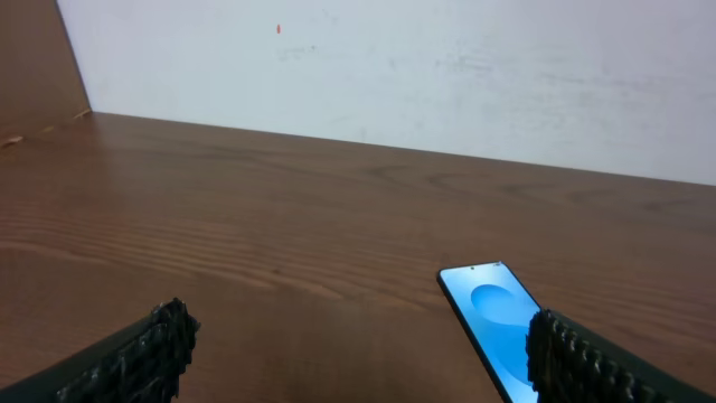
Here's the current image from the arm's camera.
Is the surface at (222, 72) further back in the scene than the surface at (488, 377)?
Yes.
Looking at this photo, is the surface at (7, 75) farther from the camera than the surface at (443, 225)?
Yes.
Please tell me the depth of the surface at (288, 116) as seen from the camera. Give it in metres. No need to be exact.
0.61m.
How much farther away does the surface at (653, 239) sit than the surface at (141, 359), in metres? No need to be exact.
0.36m.
How far off is the surface at (653, 239) from the surface at (443, 225), in metres? No need to be exact.
0.26m.
How far does the surface at (222, 72) sit from the surface at (288, 116), in metres? No need to be exact.
0.13m.
